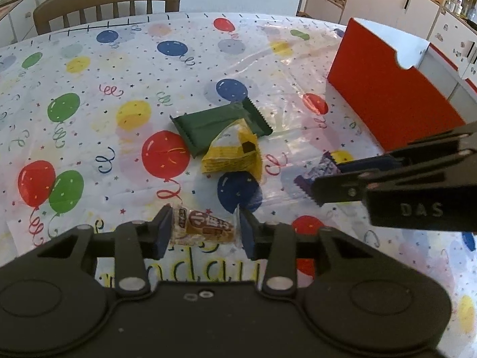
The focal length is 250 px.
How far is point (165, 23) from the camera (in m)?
0.398
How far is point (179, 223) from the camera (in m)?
0.139
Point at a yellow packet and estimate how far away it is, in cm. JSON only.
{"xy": [233, 151], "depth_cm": 18.7}
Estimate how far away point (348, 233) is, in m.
0.181
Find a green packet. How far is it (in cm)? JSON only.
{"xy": [199, 128], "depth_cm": 22.8}
